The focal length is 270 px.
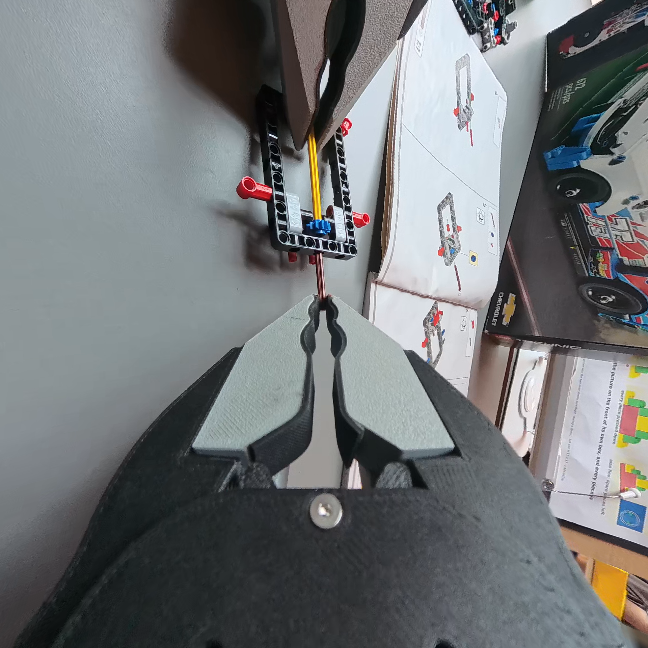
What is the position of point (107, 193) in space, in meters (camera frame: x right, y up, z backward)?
(-0.092, 0.055, -0.115)

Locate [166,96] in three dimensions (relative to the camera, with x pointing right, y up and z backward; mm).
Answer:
(-72, 104, -124)

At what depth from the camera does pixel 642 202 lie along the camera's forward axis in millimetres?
287

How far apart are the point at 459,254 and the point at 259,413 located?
0.904 feet

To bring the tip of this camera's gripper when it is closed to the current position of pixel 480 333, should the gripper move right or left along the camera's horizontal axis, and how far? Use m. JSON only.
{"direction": "right", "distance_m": 0.202}

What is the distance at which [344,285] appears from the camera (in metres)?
0.202

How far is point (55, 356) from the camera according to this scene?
0.110m

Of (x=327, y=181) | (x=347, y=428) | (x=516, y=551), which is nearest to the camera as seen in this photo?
(x=516, y=551)

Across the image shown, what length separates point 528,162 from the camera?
0.389 meters

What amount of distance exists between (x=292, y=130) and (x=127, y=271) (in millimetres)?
114

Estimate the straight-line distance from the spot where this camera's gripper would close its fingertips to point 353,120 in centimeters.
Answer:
13.7

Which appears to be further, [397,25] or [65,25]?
[397,25]

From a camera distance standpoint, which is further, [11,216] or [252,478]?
[11,216]

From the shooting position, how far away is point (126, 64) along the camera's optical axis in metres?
0.115

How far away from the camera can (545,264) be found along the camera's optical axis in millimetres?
331

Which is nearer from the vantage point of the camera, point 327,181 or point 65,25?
point 65,25

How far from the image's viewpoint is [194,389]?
0.260 ft

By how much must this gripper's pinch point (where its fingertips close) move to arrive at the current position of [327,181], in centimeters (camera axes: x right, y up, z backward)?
(0.3, 8.2, -3.0)

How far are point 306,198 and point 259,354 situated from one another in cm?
12.3

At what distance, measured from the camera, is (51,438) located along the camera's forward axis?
111 mm

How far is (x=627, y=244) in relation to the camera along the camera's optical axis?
284 mm

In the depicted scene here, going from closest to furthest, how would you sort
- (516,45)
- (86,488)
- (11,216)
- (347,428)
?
(347,428)
(11,216)
(86,488)
(516,45)

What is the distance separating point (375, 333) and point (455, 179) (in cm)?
25.1

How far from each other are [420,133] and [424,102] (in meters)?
0.028

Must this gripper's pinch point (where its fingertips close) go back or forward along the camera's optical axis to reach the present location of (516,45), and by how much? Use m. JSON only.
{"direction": "forward", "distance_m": 0.180}

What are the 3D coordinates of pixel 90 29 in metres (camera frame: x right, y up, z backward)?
(-0.092, 0.116, -0.107)
